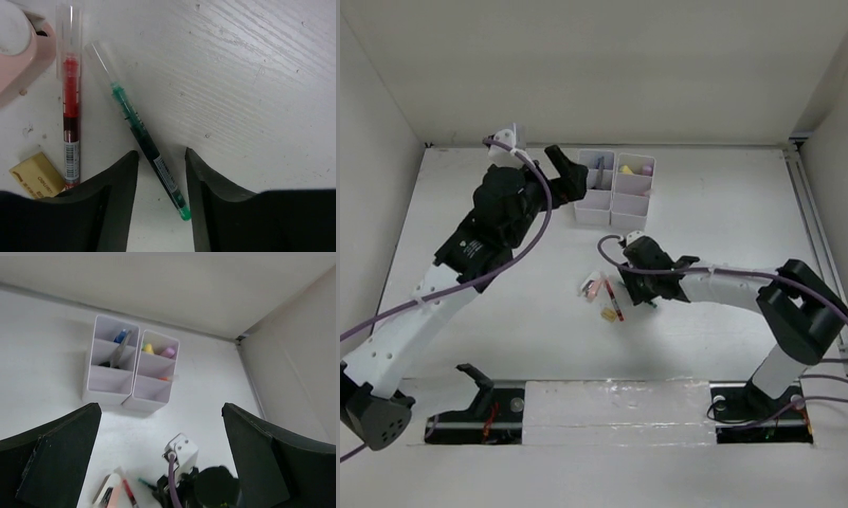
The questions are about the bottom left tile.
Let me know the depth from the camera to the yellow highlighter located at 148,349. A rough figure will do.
~19 inches
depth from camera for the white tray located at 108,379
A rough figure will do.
~18 inches
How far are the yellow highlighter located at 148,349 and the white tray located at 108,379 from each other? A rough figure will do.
~5 inches
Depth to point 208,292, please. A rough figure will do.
~25 inches
